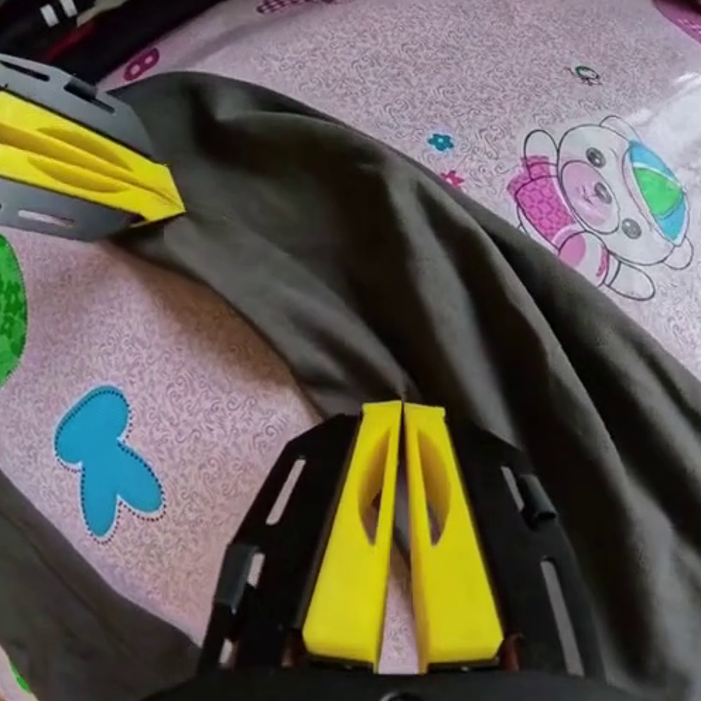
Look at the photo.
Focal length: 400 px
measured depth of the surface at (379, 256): 22.7 centimeters
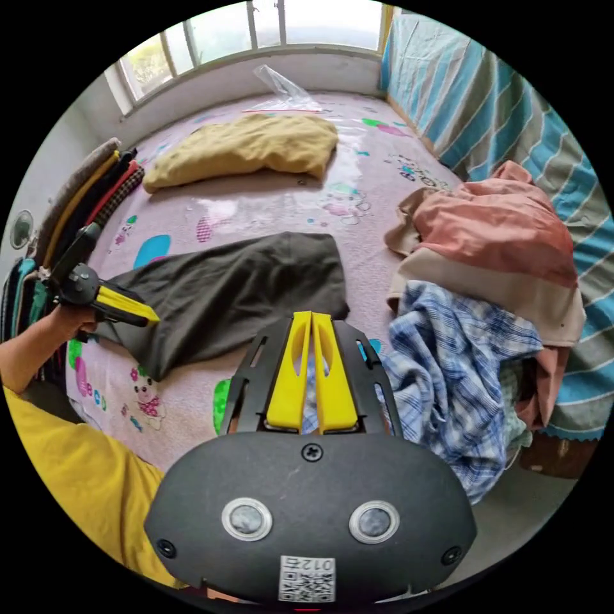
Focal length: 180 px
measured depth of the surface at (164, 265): 37.2 centimeters
